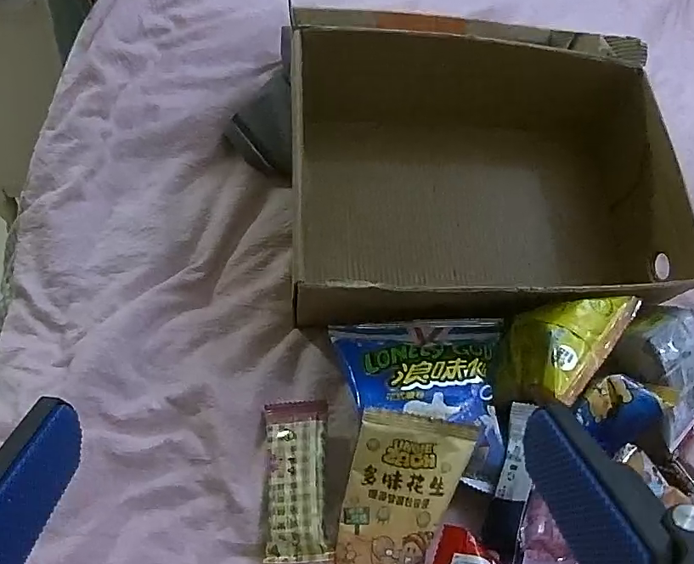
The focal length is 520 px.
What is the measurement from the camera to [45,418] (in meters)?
0.089

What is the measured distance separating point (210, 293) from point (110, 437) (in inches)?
4.88

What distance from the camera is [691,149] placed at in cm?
51.7

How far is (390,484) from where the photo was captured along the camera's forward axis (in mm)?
243

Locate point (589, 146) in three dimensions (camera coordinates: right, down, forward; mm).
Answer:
(226, -121, 436)

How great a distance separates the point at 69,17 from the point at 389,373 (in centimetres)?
51.4

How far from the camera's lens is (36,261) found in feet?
1.146

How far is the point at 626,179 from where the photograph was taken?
390 millimetres

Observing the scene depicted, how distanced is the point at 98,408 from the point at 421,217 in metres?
0.264

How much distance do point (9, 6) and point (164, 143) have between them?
47.8 cm

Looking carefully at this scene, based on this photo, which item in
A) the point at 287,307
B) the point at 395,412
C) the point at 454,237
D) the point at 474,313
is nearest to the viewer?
the point at 395,412

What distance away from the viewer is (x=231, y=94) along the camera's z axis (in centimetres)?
48.1

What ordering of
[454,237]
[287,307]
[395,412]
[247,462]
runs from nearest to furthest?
[395,412], [247,462], [287,307], [454,237]

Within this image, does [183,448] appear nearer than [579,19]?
Yes

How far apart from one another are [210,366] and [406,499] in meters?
0.144

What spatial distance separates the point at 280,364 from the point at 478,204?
0.200m

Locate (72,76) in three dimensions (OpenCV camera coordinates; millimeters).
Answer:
(-251, -189, 409)

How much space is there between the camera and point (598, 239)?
40.4 cm

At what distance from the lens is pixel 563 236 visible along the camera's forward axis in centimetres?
40.1

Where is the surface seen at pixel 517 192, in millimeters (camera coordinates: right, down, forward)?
(141, -72, 411)

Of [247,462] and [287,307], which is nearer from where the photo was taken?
[247,462]

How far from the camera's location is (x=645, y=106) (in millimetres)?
352

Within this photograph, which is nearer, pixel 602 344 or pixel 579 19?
pixel 602 344
